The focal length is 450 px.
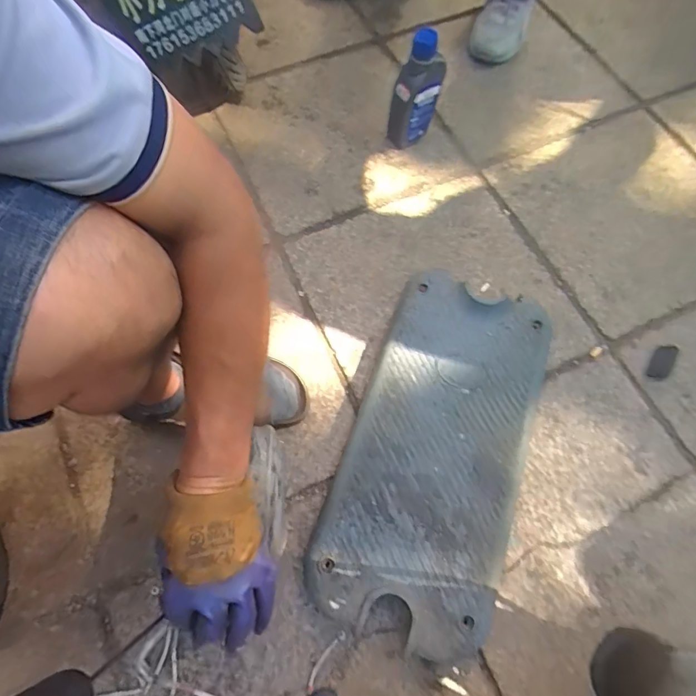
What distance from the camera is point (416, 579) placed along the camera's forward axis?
55.6 cm

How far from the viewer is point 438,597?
549 mm

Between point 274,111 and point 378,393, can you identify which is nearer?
point 378,393

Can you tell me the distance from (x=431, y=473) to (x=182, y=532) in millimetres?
341

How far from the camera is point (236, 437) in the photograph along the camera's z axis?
0.392 metres

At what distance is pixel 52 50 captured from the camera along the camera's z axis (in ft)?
0.634

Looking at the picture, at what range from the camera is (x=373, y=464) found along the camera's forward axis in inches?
23.82

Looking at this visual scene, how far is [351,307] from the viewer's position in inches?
29.08

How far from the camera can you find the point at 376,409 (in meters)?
0.634

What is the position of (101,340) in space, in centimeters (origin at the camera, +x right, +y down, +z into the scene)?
(-12.6, -0.4, 22.9)

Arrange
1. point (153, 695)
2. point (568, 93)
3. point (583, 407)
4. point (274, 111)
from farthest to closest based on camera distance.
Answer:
1. point (568, 93)
2. point (274, 111)
3. point (583, 407)
4. point (153, 695)

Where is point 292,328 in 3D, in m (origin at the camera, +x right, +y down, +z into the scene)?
(-0.091, -0.032, 0.726)

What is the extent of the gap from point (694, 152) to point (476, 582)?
900 mm

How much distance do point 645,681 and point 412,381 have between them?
1.295 ft

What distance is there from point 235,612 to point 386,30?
112.7 centimetres

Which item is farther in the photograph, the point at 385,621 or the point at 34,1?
the point at 385,621

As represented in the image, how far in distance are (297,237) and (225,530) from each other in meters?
0.540

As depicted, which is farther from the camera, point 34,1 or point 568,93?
point 568,93

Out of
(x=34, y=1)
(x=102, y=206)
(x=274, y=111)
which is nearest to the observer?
(x=34, y=1)

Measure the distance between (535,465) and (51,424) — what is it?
0.712 metres

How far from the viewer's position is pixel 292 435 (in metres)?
0.653

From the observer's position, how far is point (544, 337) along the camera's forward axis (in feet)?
2.275

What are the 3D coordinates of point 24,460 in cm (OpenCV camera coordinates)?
(-46.0, 16.0, 63.4)
